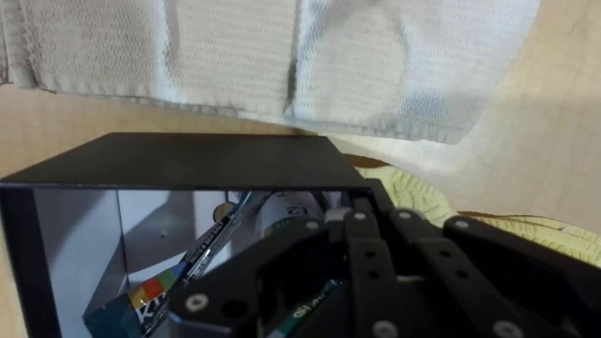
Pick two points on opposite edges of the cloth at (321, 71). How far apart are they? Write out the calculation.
Physical size ≈ 32.9 cm
Edge pixels: (9, 71), (504, 71)
Size in the image = 504 − 9 = 495 px
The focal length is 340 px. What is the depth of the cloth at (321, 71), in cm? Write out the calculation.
Depth = focal length × physical size ÷ size in the image = 340 × 32.9 ÷ 495 = 22.6 cm
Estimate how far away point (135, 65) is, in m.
0.22
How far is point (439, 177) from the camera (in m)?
0.29
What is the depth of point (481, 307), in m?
0.08
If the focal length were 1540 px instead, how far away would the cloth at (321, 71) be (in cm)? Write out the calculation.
Depth = focal length × physical size ÷ size in the image = 1540 × 32.9 ÷ 495 = 102.4 cm
